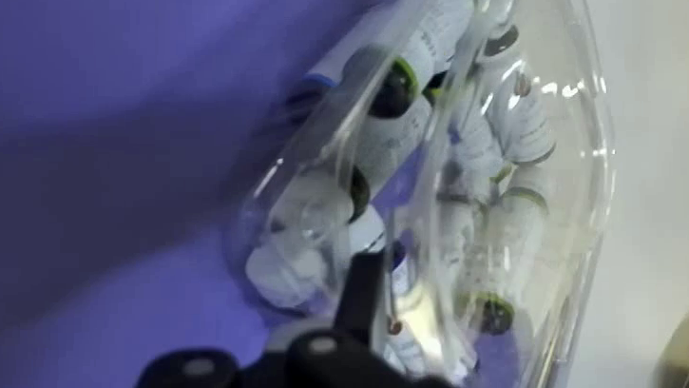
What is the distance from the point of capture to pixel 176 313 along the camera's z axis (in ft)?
0.687

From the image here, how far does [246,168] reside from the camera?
0.756 ft

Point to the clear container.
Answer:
[586,86]

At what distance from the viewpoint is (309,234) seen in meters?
0.221

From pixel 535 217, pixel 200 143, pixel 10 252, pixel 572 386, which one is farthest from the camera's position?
pixel 572 386

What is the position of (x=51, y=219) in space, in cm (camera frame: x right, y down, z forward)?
(-7.0, 0.6, 18.2)

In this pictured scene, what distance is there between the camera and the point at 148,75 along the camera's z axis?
20.3 cm

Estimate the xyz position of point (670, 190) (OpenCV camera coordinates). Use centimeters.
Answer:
(34.0, -0.4, 68.9)

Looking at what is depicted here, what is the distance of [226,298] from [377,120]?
0.074 meters

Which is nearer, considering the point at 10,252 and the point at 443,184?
the point at 10,252

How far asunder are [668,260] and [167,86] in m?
0.626

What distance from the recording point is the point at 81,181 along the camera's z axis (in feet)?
0.617

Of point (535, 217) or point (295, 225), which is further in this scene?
point (535, 217)

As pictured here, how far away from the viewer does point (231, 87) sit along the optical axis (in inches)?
8.87

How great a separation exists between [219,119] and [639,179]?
18.86 inches

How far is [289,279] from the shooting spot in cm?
21.5

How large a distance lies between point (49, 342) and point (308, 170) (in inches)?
3.42

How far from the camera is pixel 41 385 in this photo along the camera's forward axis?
18.0 cm
